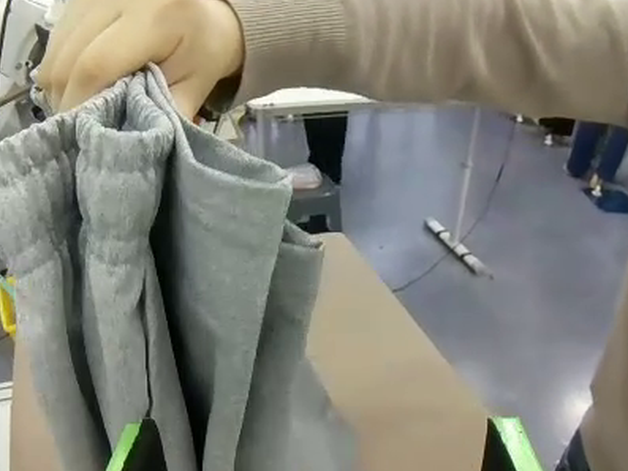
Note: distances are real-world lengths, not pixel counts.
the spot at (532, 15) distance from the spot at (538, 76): 2 inches
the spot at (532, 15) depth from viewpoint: 15 inches
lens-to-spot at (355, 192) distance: 129 inches
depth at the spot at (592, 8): 15 inches
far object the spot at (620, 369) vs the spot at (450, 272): The spot at (450, 272)
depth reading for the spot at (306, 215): 93 inches
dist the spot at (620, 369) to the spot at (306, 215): 73 inches
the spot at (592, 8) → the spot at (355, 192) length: 114 inches
